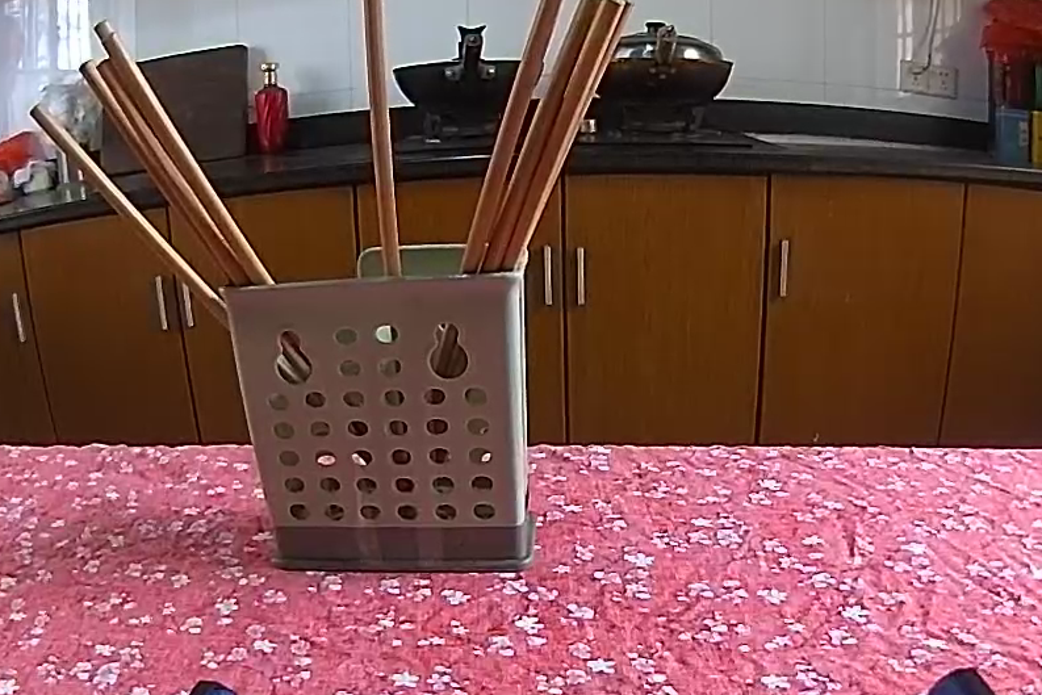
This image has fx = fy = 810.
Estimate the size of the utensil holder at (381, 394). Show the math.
True size ≈ 15.6 cm
Edges: (371, 250), (387, 569)
Size in pixels = sqrt((387 - 371)^2 + (569 - 250)^2) = 319 px
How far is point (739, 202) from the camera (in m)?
1.443
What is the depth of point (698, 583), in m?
0.377
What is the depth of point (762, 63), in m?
1.863
